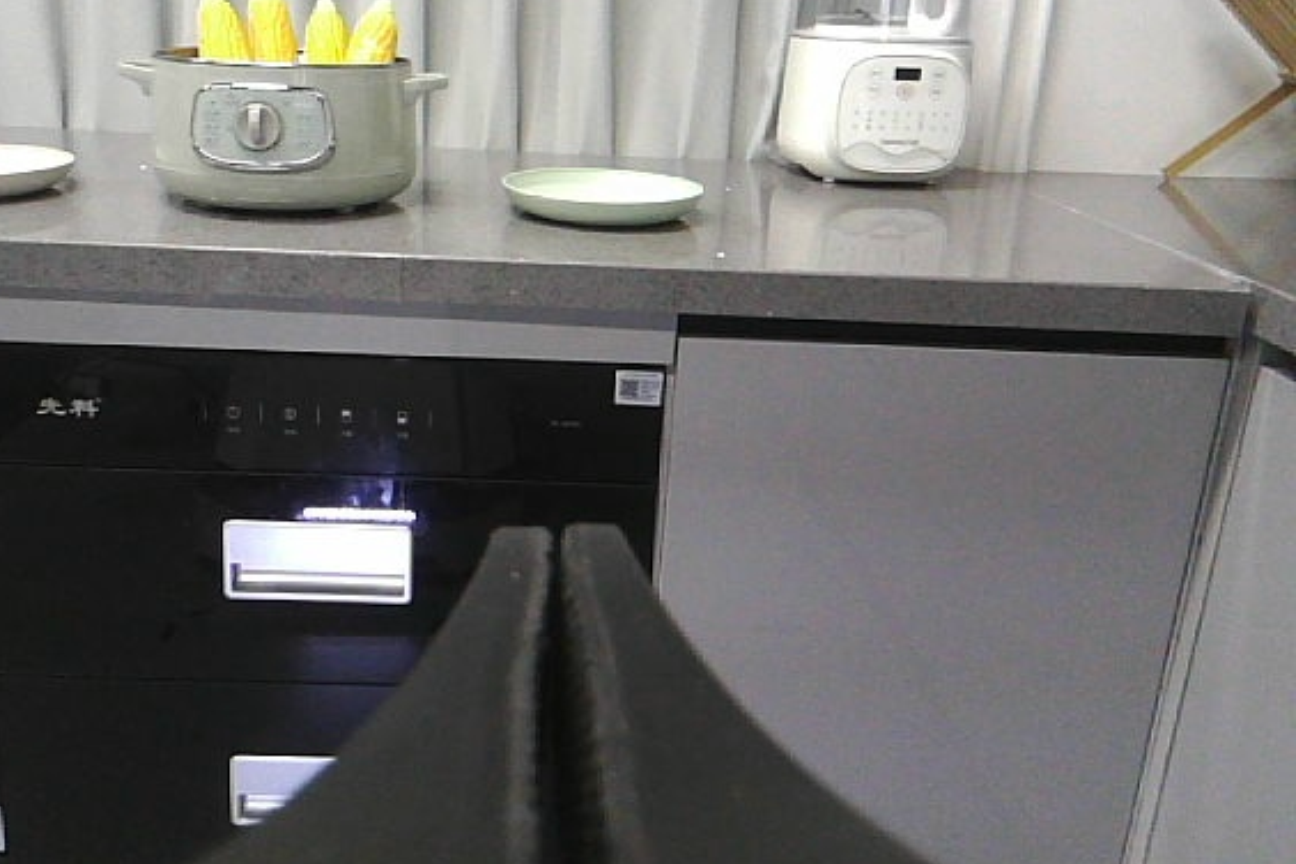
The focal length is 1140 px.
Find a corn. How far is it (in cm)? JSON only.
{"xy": [320, 35], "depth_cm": 114.2}
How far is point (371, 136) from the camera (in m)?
1.03
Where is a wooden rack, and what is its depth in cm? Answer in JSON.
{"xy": [1251, 3], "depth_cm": 138.1}
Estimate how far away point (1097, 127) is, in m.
1.53
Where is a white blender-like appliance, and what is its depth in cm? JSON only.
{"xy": [881, 21], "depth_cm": 135.7}
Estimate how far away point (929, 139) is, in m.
1.32
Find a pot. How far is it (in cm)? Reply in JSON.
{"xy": [279, 132], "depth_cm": 97.6}
